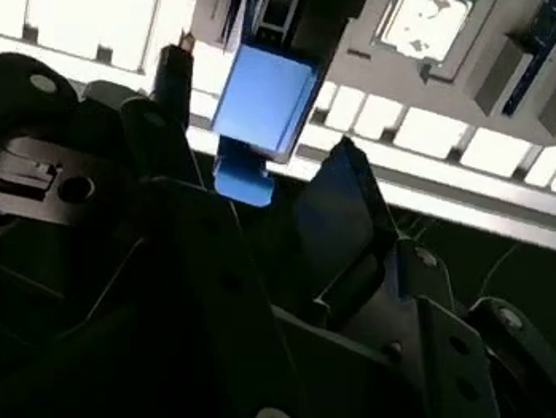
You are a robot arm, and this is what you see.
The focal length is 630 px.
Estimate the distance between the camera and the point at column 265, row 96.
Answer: Around 16.3 cm.
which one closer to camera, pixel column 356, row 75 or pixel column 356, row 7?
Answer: Pixel column 356, row 7.
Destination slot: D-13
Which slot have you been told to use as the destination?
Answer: Slot D-13
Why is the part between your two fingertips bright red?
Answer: It isn't red; it's blue.
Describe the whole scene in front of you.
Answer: The dark, jointed fingers of a gripper fill the lower part of the view, with several screws and holes visible on them. Beyond the fingertips is a blue part with a tab at its lower end, set against a brightly lit pale surface with a row of slots. A bright, roughly square patch with dark marks sits in a grey area at the upper right.
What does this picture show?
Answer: A dark two-fingered gripper is reaching toward a blue tab-like part on a pale, slotted piece of equipment.
